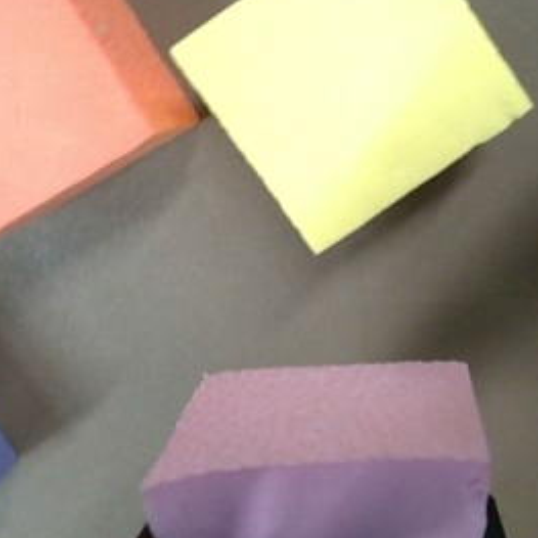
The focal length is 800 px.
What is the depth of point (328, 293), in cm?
26.0
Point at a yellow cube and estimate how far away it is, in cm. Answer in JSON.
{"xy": [352, 74], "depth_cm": 18.5}
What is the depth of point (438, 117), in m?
0.188
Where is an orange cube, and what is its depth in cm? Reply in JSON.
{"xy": [1, 80], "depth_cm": 18.5}
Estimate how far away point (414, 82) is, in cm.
18.6
